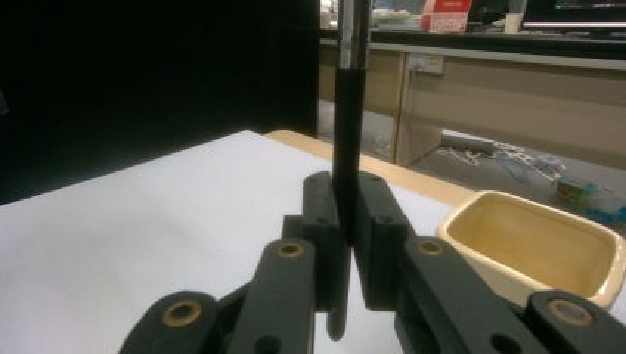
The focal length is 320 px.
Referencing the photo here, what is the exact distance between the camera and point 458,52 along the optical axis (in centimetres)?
128.8

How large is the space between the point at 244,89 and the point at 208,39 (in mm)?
222

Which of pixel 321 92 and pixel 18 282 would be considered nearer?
pixel 18 282

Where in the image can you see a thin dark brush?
(347, 133)

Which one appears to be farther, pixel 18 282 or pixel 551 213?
pixel 18 282

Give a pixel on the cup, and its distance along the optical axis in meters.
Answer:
[541, 245], 0.214 meters

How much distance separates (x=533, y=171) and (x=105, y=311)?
2.130 meters

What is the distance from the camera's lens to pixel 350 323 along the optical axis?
257mm

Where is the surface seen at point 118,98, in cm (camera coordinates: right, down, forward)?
(-49.5, -20.2, 81.4)

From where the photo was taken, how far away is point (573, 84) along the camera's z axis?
1191 mm

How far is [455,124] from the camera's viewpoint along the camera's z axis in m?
1.545

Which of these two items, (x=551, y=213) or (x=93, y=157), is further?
(x=93, y=157)

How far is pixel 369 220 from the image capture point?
0.078 m

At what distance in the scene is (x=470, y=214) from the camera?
217mm

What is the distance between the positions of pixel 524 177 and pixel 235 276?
193.9cm

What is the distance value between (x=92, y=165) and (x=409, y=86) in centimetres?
138.5

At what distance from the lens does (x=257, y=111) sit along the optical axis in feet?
4.137

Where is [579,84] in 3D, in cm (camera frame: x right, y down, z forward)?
(98.7, -34.2, 117.9)

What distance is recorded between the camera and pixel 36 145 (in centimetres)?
70.6
